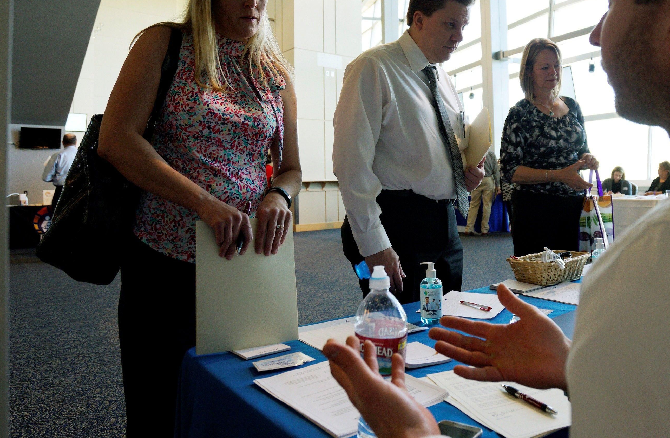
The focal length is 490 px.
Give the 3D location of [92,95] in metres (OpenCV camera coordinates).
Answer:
(-6.60, -3.38, 13.43)

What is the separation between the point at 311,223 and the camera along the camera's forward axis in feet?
30.3

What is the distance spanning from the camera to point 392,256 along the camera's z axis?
165 centimetres

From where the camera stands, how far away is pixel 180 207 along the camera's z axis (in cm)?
120

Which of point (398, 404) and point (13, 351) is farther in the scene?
point (13, 351)

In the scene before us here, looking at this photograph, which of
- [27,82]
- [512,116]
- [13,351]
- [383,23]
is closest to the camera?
[512,116]

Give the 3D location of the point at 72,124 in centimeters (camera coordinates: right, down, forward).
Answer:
(-701, -255, 1325)

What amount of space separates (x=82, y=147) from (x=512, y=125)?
6.30ft

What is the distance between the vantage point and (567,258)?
1793 millimetres

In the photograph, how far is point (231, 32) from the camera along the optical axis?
131cm

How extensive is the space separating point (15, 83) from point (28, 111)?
5.77 feet

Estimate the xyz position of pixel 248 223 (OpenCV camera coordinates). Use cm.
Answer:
(-19, 1, 108)

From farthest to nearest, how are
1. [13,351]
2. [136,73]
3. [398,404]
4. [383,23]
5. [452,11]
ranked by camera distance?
[383,23] → [13,351] → [452,11] → [136,73] → [398,404]

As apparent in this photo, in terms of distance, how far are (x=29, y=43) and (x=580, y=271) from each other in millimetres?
5999

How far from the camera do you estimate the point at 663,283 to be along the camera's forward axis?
39 cm

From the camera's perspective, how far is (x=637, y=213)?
173 centimetres

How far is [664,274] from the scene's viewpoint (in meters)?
0.39

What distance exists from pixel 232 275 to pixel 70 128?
556 inches

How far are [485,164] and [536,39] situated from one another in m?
5.92

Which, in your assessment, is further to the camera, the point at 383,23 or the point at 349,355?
the point at 383,23

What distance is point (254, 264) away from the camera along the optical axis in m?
1.13

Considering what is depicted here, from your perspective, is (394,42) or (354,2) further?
(354,2)

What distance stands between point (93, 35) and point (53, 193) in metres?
6.83
